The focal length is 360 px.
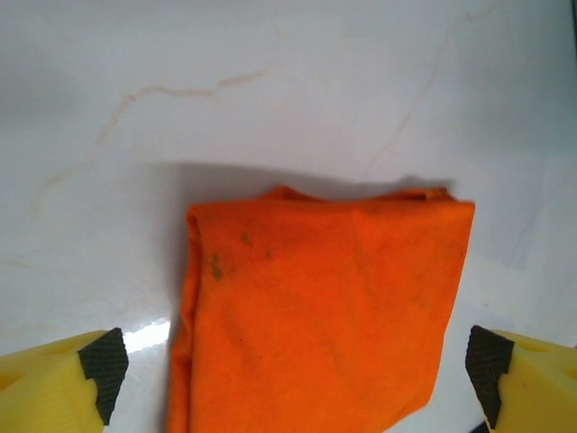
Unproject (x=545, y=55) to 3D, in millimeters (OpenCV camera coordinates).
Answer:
(252, -158, 345)

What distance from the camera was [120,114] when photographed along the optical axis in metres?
0.158

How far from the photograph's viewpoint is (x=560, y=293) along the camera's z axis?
1.731ft

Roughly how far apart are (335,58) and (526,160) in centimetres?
27.6

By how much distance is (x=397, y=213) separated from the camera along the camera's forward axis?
24.4 cm

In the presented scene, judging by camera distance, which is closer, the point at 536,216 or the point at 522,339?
the point at 522,339

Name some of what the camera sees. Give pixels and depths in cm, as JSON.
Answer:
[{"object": "folded orange t-shirt", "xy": [325, 307], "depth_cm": 22.0}, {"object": "white table", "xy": [270, 81], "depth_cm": 19.4}]

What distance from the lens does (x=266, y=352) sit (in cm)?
20.1

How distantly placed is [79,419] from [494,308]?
45.3 centimetres

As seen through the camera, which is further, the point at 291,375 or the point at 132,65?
the point at 291,375

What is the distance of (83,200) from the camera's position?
158 mm

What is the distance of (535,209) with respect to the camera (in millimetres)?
413

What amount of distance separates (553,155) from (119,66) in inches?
17.91

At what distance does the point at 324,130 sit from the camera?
0.221 meters

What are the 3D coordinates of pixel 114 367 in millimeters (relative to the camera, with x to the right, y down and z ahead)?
(-44, 38, 89)

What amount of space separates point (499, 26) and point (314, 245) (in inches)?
10.11

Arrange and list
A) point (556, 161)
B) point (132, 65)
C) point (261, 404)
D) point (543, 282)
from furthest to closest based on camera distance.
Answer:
point (543, 282) > point (556, 161) > point (261, 404) > point (132, 65)

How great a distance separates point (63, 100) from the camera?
146mm
